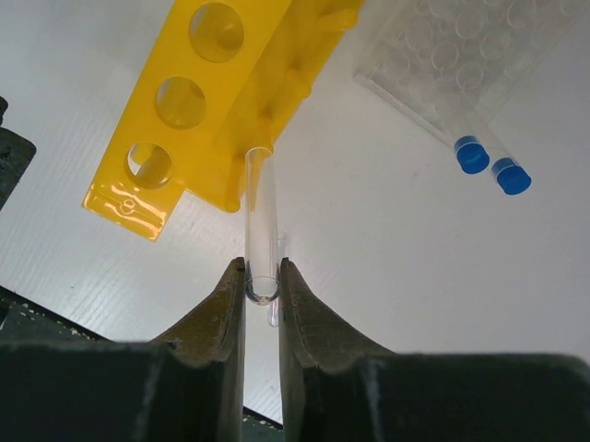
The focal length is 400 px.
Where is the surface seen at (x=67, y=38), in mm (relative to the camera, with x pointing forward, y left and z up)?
(226, 135, 109)

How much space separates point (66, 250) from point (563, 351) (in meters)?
0.431

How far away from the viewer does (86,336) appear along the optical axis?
323mm

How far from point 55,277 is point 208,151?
166 millimetres

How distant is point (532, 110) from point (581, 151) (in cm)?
5.1

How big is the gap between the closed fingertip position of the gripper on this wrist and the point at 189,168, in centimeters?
6.2

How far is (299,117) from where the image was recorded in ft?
0.849

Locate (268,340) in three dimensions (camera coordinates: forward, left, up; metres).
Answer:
(0.339, 0.023, -0.102)

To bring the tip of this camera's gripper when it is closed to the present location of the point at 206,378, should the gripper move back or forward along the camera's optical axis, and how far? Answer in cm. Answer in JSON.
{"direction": "back", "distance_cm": 10.6}

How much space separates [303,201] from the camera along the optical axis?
0.936 ft

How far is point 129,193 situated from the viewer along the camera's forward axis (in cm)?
17.9

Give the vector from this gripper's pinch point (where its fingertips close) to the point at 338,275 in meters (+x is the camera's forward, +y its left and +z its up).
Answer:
(0.167, -0.046, -0.026)

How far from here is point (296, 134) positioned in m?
0.264

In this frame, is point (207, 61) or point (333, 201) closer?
point (207, 61)

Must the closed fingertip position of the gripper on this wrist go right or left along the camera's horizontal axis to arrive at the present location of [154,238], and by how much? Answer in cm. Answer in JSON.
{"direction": "left", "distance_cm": 5.7}

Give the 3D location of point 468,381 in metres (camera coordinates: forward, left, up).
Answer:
(0.033, -0.014, -0.013)

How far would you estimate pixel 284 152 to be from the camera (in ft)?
0.880

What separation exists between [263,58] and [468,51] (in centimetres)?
12.6

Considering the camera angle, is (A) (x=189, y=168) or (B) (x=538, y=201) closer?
(A) (x=189, y=168)

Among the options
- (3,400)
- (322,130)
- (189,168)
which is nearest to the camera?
(3,400)

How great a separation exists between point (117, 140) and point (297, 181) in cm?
13.5

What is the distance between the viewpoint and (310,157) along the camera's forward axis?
0.271 meters

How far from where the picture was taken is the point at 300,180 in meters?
0.278

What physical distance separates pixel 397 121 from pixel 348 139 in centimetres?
3.4

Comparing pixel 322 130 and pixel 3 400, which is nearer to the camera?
pixel 3 400

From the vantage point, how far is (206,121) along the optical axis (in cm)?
16.8

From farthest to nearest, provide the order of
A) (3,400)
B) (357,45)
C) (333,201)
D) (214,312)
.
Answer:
(333,201)
(357,45)
(214,312)
(3,400)
